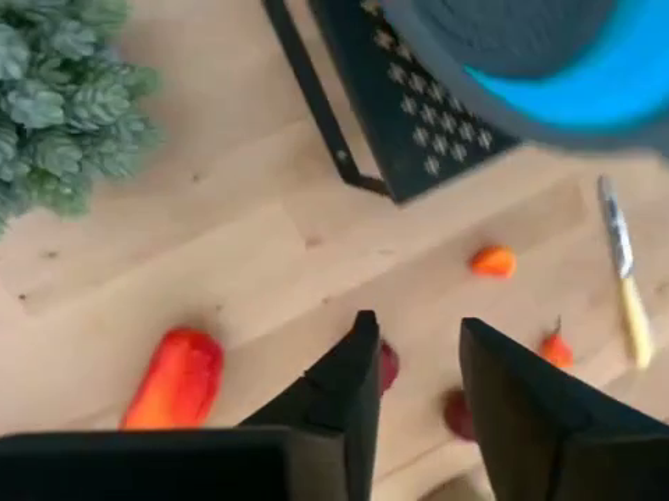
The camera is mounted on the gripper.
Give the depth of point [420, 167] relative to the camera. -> Measured from the camera, point [420, 167] is 225 millimeters away.
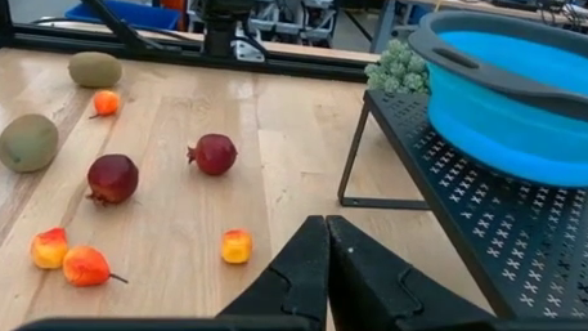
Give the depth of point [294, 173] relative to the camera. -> Measured from the camera, point [294, 173] is 514 millimeters away.
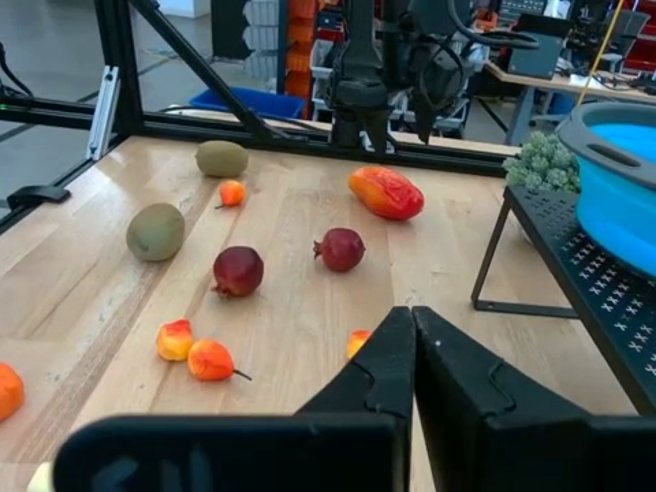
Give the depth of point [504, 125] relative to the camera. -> Measured from the camera, point [504, 125] is 3388 millimeters away.
